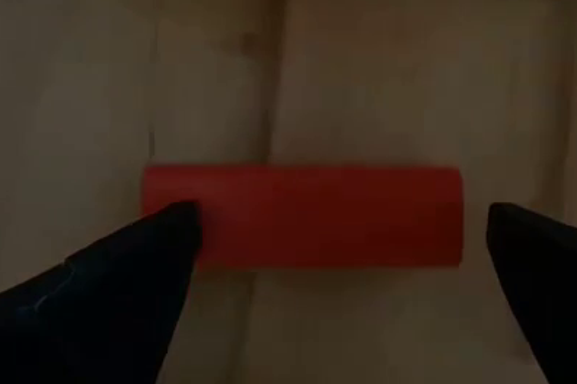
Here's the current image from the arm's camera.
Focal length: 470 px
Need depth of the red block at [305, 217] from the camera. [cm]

Roughly 10.6 centimeters from the viewpoint.

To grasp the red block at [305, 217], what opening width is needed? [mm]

Best guess: 23 millimeters.

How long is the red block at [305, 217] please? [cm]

Best guess, 5.8 centimeters.

